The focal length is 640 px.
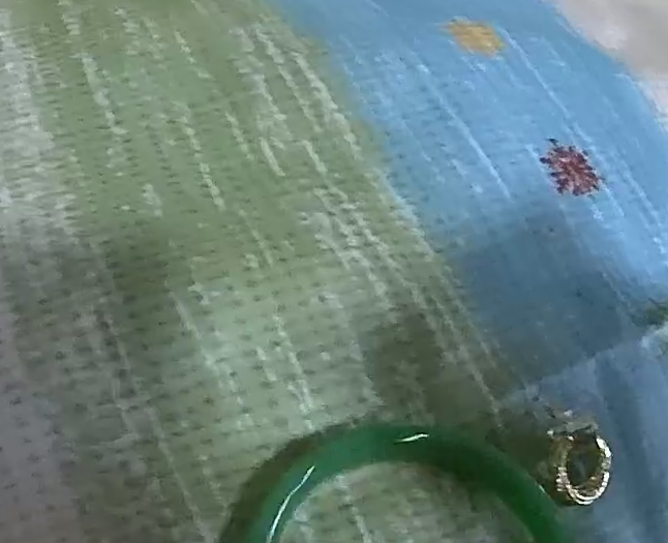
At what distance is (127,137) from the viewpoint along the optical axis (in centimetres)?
17.2

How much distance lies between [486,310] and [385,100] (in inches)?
2.99

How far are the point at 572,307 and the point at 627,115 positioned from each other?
100 mm

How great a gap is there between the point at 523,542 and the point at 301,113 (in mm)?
131

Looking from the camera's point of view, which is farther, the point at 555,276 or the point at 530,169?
the point at 530,169

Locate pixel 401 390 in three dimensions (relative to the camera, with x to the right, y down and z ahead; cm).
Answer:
(1.6, 2.7, 14.3)

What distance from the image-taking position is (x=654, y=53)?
9.99 inches

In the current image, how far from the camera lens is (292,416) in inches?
5.31

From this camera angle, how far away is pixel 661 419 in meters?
0.152

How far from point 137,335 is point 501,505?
0.091 metres

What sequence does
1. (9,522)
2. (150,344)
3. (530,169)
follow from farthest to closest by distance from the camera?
(530,169)
(150,344)
(9,522)

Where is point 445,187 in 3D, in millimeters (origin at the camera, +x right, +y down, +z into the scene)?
(32, -25, 180)

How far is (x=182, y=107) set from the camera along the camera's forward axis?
18.2 centimetres

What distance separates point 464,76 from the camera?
8.27 inches

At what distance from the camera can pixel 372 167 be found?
0.587 feet

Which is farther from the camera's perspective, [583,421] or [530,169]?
[530,169]

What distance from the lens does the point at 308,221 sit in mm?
164

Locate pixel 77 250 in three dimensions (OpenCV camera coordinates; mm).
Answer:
(-62, -7, 148)

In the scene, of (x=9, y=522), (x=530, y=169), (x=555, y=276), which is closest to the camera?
(x=9, y=522)

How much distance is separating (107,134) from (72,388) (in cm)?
7.8

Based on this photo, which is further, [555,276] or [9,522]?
[555,276]

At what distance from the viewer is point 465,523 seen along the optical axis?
0.129 metres

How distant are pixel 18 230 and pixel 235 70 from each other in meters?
0.084
